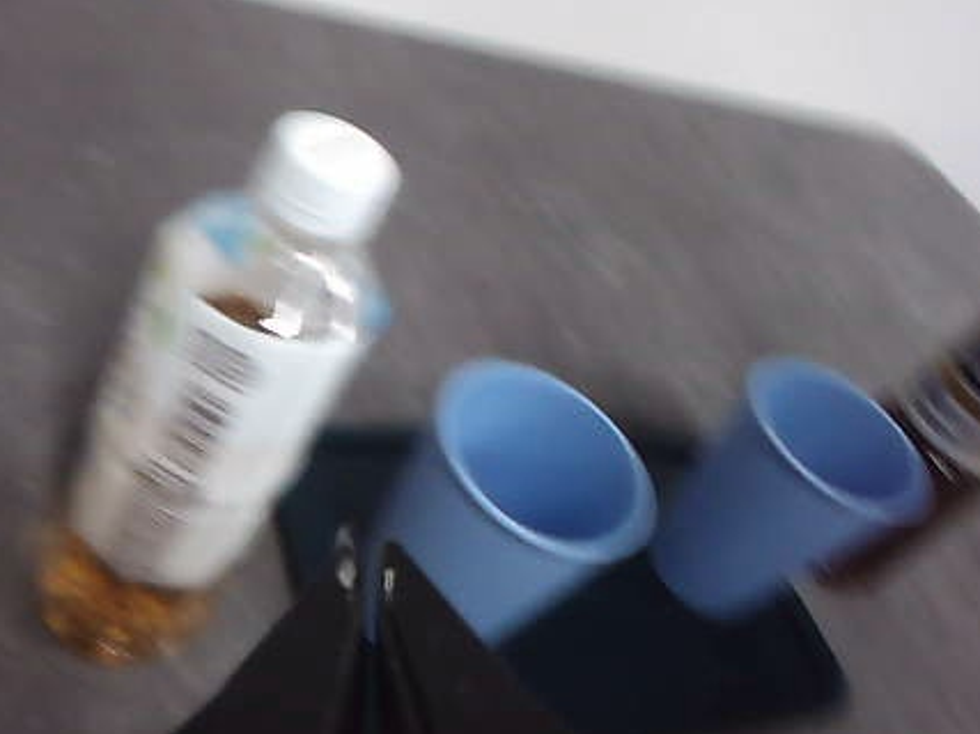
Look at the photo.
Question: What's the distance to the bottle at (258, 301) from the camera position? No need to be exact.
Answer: It's roughly 26 cm from the lens.

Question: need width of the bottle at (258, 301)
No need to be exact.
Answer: The bottle at (258, 301): about 6 cm.

